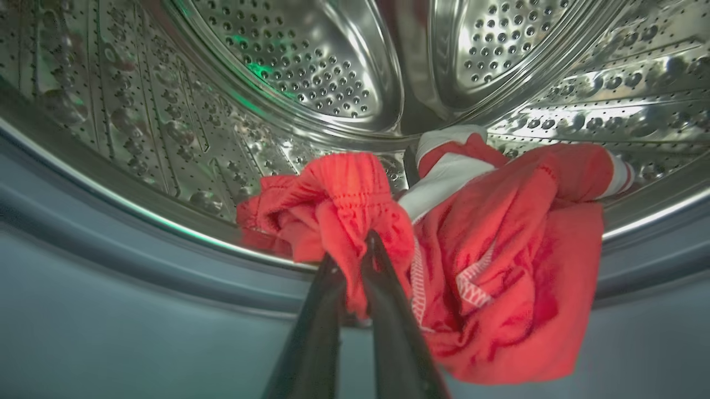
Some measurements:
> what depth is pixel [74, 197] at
12.7 centimetres.
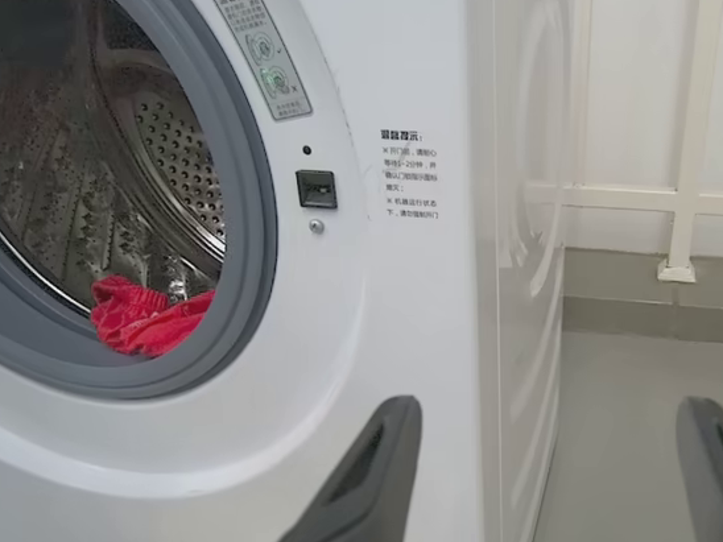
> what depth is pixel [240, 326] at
46.3 centimetres.
